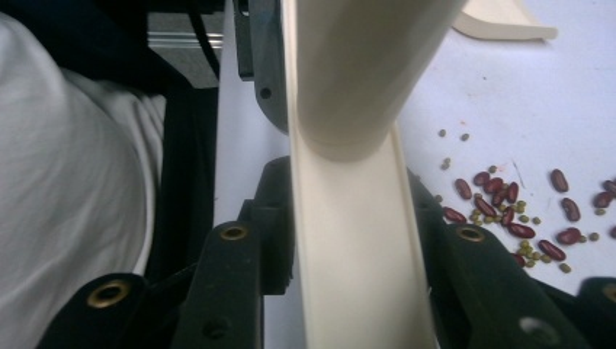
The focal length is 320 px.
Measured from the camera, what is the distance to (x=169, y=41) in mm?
1160

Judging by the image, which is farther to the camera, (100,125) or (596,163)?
(596,163)

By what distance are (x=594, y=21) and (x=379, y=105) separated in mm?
421

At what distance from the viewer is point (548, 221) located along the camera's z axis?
0.665ft

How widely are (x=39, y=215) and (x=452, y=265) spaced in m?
0.172

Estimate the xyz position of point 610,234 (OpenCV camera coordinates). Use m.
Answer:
(0.197, 0.038, 0.203)

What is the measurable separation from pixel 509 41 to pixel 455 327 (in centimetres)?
33.1

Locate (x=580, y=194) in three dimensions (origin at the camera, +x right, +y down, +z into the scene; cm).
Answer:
(19.0, 1.3, 21.7)

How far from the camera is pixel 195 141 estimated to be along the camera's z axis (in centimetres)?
24.9

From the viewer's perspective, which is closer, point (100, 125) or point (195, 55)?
point (100, 125)

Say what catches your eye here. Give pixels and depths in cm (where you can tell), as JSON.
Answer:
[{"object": "round handle", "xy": [356, 74]}, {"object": "bar", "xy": [356, 247], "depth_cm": 7.5}]

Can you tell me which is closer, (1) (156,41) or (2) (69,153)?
(2) (69,153)

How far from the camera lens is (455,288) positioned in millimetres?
62

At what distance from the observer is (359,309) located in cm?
6.8

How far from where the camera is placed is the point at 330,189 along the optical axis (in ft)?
0.271

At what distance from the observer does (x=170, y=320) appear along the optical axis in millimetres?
65

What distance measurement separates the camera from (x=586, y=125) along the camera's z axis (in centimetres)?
25.4

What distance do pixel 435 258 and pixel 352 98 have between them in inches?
1.67
